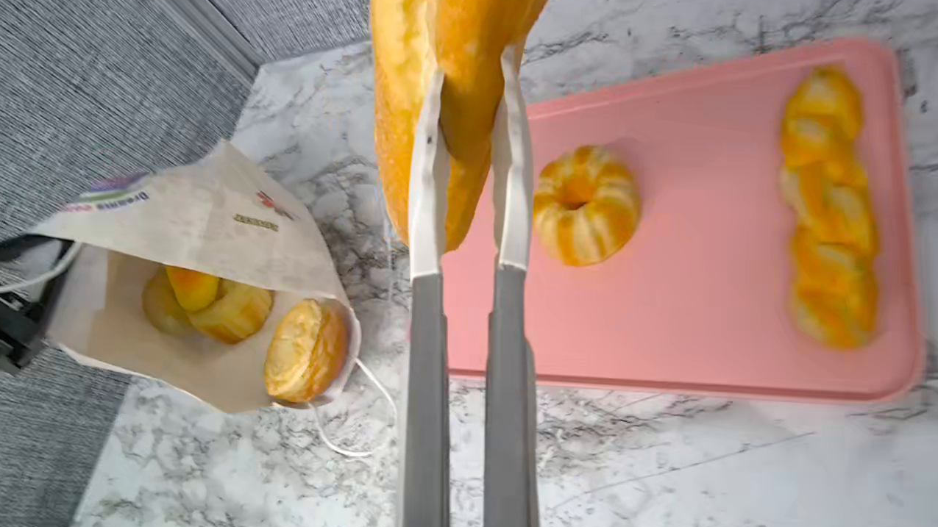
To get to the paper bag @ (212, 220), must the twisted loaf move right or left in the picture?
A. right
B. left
B
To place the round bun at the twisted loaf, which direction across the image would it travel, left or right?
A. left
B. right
B
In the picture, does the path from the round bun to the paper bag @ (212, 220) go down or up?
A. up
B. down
A
